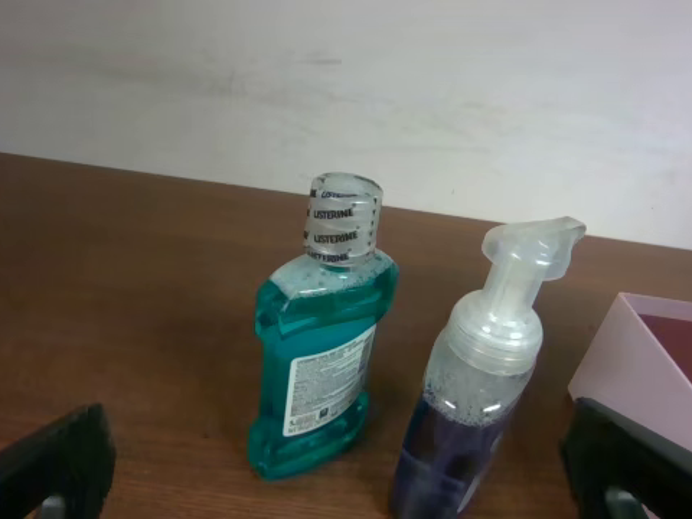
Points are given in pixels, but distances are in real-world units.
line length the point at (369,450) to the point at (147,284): 24 centimeters.
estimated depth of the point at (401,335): 40 centimeters.
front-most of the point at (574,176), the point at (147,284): The point at (147,284).
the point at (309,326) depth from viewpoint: 21 centimeters.
